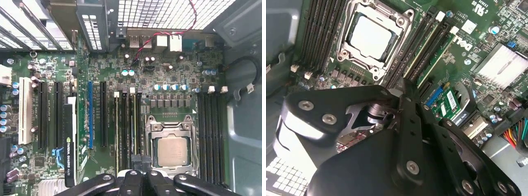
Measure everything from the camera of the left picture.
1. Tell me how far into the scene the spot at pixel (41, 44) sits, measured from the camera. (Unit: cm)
Depth: 20.1 centimetres.
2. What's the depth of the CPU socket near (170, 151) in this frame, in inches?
Roughly 9.0 inches from the viewpoint.
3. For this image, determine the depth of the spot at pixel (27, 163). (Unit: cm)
The depth is 21.5 centimetres.
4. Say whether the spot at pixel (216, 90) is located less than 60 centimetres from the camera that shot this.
Yes
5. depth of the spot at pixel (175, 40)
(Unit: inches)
8.4 inches, roughly.
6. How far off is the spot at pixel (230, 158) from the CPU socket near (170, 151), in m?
They're about 0.095 metres apart.
